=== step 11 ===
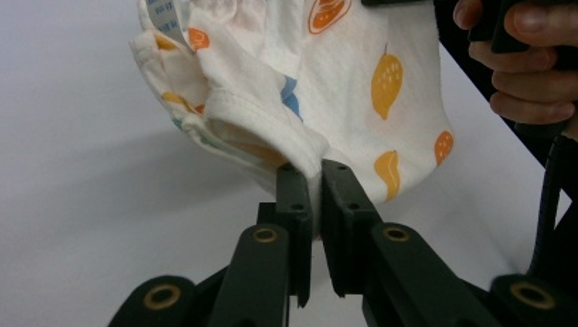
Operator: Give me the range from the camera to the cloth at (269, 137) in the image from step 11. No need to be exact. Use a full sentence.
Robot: The distance between the lens and the cloth at (269, 137) in the image from step 11 is 9 cm.
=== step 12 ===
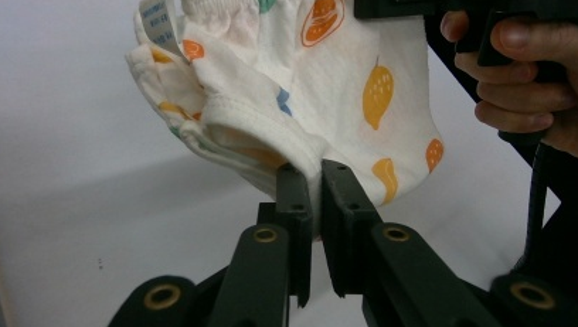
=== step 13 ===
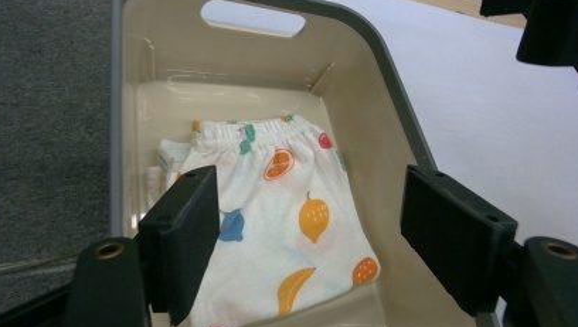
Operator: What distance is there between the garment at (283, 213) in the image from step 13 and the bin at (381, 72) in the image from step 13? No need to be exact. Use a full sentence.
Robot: Between the garment at (283, 213) in the image from step 13 and the bin at (381, 72) in the image from step 13, the distance is 14 cm.
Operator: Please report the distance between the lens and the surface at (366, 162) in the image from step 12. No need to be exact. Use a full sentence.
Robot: The surface at (366, 162) in the image from step 12 lies at roughly 15 cm from the camera.
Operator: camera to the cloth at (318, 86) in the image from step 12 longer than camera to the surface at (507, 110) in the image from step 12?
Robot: No.
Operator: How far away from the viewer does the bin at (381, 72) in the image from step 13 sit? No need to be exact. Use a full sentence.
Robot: Looking through the camera, the bin at (381, 72) in the image from step 13 is about 25 cm away.
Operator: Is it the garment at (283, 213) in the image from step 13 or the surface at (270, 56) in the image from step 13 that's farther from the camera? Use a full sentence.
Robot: As for the garment at (283, 213) in the image from step 13 and the surface at (270, 56) in the image from step 13, the farther away is the surface at (270, 56) in the image from step 13.
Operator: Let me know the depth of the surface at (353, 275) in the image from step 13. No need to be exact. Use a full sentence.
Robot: The surface at (353, 275) in the image from step 13 appears at a camera distance of 23 cm.
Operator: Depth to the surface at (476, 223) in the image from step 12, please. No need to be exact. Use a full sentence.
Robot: From where the picture was taken, the surface at (476, 223) in the image from step 12 is about 38 cm away.
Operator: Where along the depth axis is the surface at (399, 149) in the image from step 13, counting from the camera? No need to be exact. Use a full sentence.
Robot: The range from the camera to the surface at (399, 149) in the image from step 13 is 23 cm.
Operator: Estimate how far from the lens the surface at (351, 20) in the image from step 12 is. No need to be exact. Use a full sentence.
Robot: The picture puts the surface at (351, 20) in the image from step 12 at a depth of 16 cm.
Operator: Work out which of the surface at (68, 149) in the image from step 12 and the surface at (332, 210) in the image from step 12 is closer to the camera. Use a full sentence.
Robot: The nearer to the camera, of the surface at (68, 149) in the image from step 12 and the surface at (332, 210) in the image from step 12, is the surface at (332, 210) in the image from step 12.
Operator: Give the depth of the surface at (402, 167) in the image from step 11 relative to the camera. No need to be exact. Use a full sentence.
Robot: Measured from the camera, the surface at (402, 167) in the image from step 11 is 15 cm away.
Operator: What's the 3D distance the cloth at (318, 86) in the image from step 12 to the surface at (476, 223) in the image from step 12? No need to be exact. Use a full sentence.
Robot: The vector from the cloth at (318, 86) in the image from step 12 to the surface at (476, 223) in the image from step 12 has a length of 34 cm.
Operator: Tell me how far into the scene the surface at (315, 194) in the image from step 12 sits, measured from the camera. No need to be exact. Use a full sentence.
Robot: The range from the camera to the surface at (315, 194) in the image from step 12 is 10 cm.
